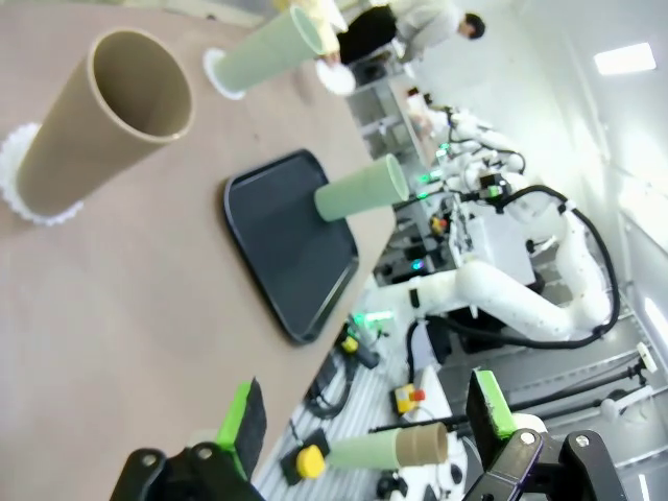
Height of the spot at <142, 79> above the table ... 13.0 centimetres
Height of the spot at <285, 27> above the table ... 14.4 centimetres
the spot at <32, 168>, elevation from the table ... 5.3 centimetres
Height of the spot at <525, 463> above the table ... 30.5 centimetres
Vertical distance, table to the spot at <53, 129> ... 10.5 centimetres
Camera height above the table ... 31.3 centimetres
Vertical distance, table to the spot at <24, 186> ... 2.4 centimetres
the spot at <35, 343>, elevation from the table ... 0.0 centimetres
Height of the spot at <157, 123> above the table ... 12.7 centimetres
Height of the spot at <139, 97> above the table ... 11.7 centimetres
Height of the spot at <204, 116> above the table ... 0.0 centimetres
